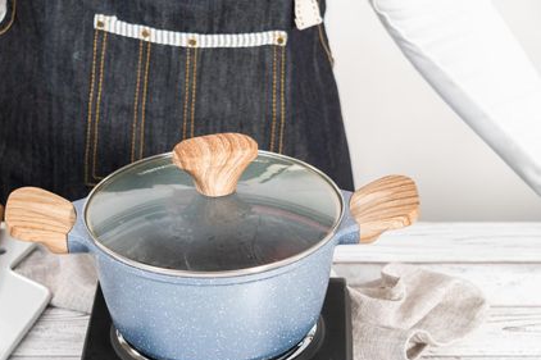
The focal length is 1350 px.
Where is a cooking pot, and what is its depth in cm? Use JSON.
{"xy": [213, 245], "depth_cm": 122.6}
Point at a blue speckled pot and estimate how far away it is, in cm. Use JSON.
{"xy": [214, 305], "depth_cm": 122.6}
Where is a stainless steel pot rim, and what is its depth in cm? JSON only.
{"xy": [218, 272], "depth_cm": 120.0}
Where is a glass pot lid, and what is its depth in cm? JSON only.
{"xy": [213, 208], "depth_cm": 126.8}
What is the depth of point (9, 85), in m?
1.947
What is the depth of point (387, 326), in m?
1.458
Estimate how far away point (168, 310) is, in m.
1.242
